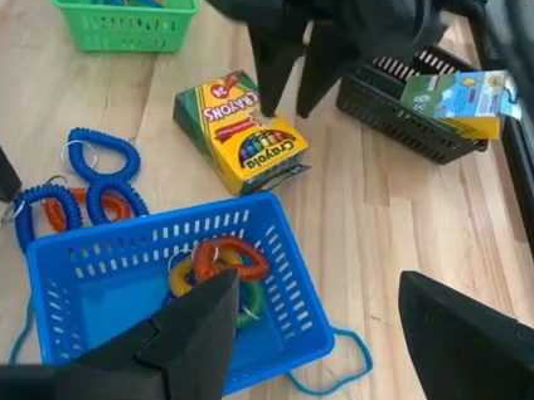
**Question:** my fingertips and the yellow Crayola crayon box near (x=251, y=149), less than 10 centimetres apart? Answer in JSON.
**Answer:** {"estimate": false}

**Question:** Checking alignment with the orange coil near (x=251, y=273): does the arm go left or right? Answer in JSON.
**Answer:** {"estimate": "left"}

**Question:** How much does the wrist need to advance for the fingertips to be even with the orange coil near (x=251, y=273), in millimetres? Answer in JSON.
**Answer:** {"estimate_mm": 151}

